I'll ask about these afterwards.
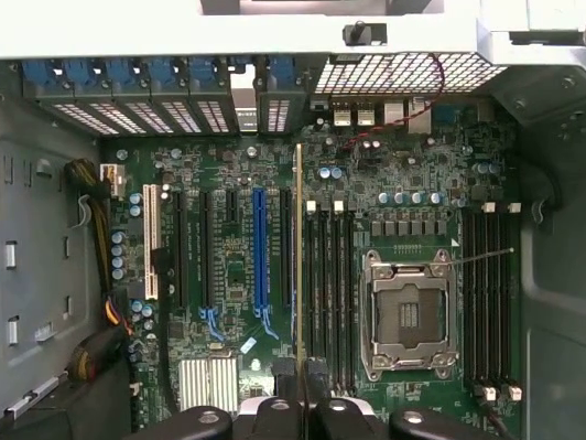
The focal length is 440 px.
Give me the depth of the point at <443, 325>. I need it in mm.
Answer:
roughly 344 mm
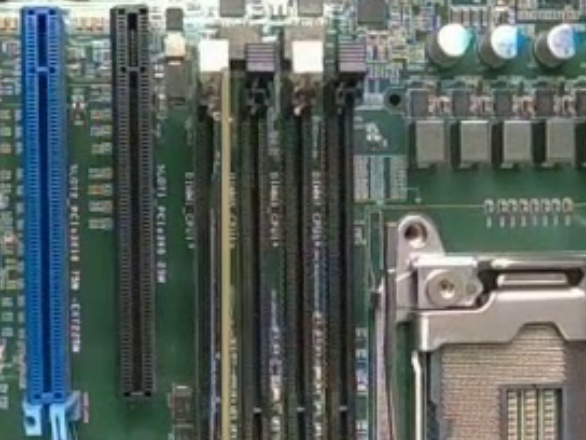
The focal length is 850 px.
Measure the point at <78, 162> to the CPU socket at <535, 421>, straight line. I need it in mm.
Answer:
roughly 126 mm
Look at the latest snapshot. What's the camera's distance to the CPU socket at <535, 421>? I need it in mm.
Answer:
roughly 213 mm
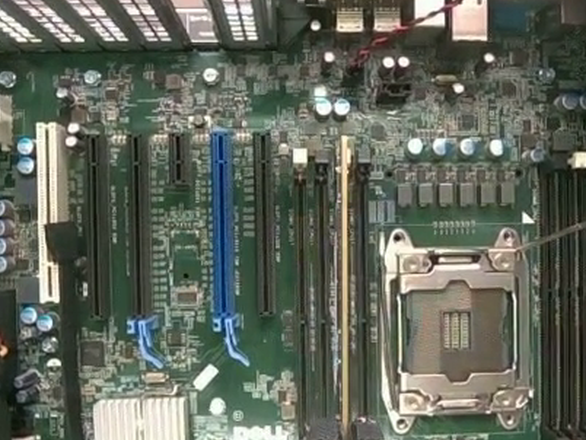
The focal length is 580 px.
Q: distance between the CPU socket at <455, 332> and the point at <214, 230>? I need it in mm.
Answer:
roughly 130 mm
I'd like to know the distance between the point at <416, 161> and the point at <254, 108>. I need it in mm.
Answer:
roughly 85 mm
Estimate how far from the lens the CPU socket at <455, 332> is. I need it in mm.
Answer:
roughly 284 mm
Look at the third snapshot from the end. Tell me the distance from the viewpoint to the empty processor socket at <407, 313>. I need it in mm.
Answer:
roughly 343 mm
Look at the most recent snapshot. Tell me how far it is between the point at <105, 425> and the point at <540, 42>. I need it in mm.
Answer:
roughly 290 mm
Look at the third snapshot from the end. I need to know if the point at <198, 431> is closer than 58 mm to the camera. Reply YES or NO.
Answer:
NO
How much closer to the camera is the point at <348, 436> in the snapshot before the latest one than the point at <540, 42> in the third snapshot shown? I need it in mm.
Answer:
88 mm
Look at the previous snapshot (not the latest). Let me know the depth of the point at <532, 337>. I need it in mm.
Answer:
roughly 212 mm
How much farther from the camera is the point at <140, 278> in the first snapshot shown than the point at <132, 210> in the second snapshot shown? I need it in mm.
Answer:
136 mm
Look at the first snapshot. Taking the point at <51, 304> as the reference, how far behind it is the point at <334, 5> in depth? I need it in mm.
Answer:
roughly 104 mm
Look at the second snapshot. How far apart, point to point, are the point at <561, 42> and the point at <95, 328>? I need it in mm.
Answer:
roughly 128 mm
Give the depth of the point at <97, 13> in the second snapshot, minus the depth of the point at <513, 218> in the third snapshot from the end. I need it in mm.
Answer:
-152 mm
